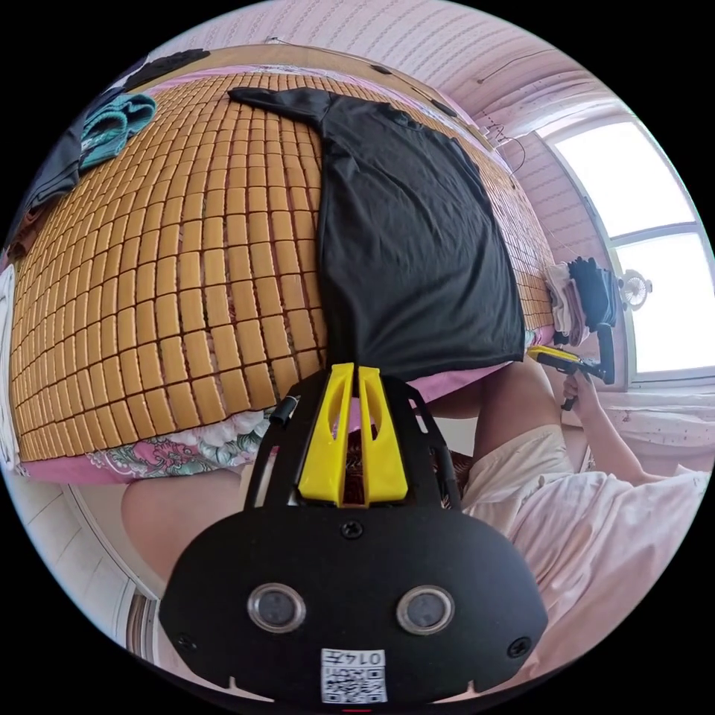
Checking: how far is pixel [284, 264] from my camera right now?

The depth is 0.220 m.

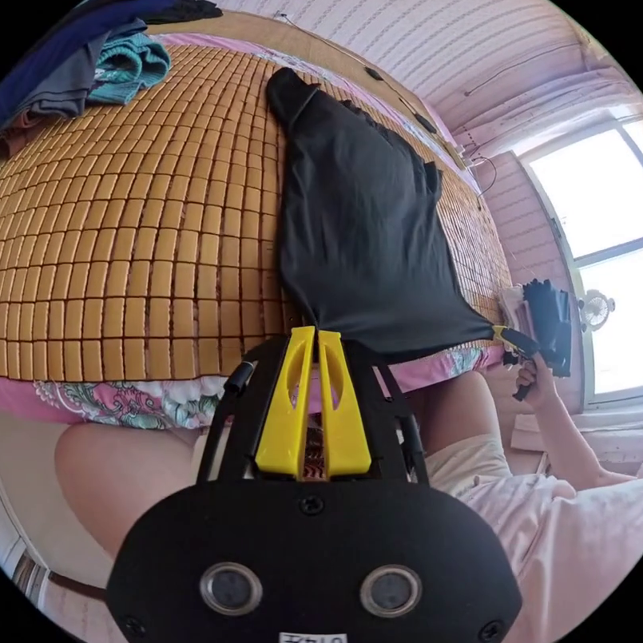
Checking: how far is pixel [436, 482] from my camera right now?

The depth is 0.327 m.

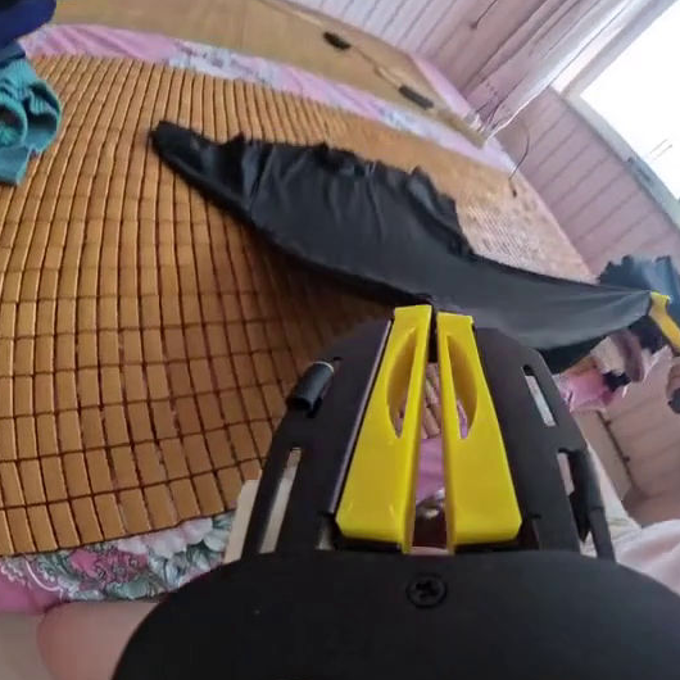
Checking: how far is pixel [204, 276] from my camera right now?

The depth is 0.524 m.

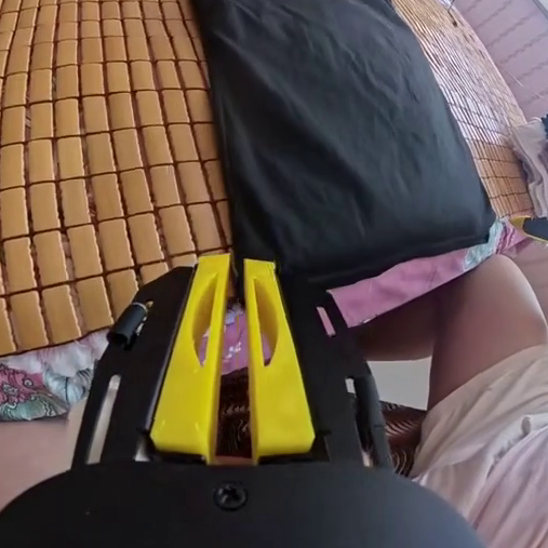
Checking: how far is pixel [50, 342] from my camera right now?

The depth is 0.199 m.

